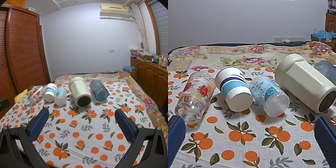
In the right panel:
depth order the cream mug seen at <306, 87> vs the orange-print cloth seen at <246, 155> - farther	cream mug
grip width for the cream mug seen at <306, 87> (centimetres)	7
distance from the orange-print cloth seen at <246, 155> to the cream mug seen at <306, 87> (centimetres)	18
